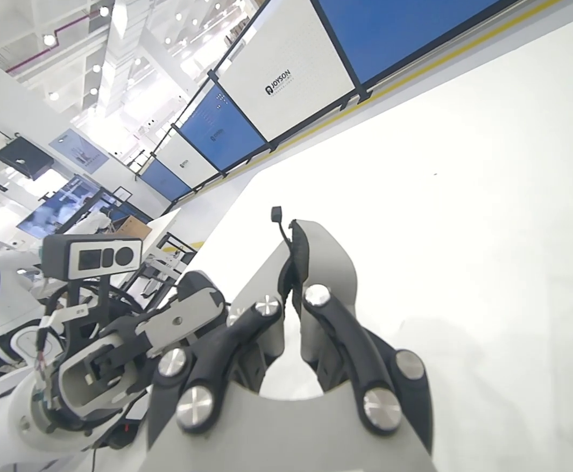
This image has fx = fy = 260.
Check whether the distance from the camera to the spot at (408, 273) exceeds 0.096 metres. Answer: yes
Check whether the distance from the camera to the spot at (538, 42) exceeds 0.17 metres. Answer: yes
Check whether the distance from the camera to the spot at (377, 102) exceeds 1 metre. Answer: yes
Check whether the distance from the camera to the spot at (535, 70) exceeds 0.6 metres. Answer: no
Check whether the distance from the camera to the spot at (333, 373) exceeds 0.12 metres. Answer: no
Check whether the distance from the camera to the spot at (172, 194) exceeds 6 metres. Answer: no
